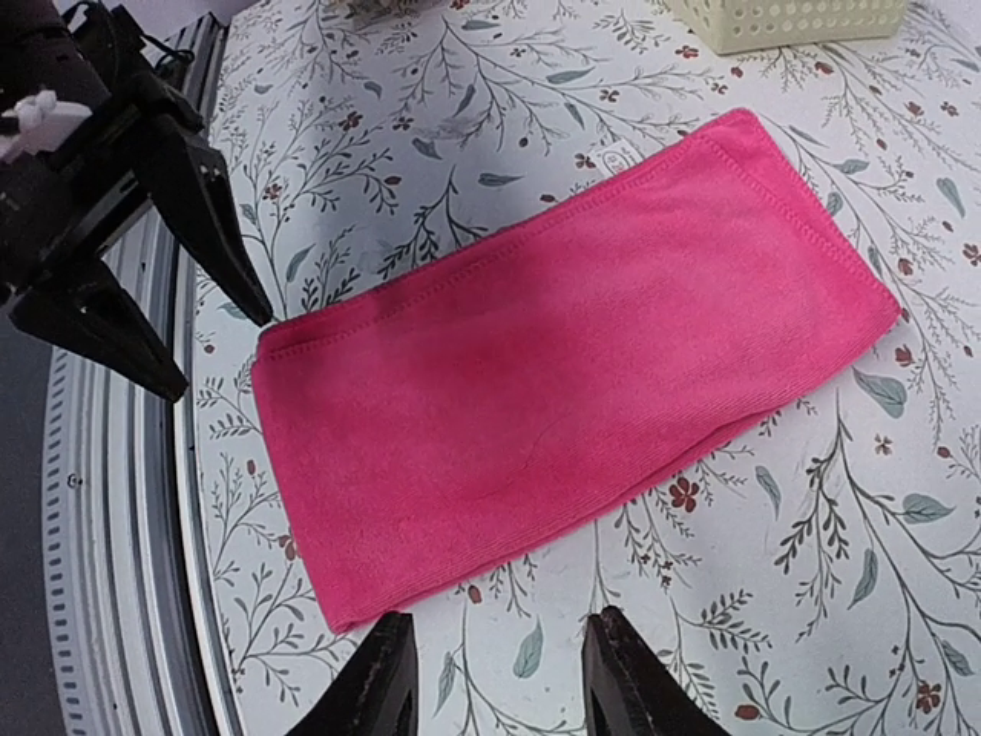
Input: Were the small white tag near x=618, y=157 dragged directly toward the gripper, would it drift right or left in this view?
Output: left
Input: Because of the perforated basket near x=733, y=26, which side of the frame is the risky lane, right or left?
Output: right
